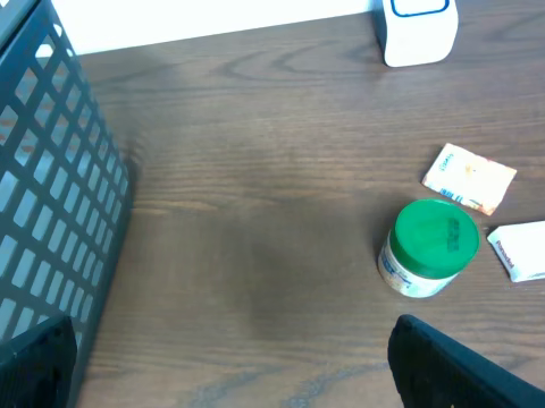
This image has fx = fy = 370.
How far apart are the fingertips and the green-lidded jar, in inches? Just the number. 10.5
Is the long white package seen at x=541, y=248 beyond where the jaws end up after a 20 inches advance along their pointing direction? no
lateral offset of the long white package seen at x=541, y=248 from the gripper fingers, in inches? right by 11.6
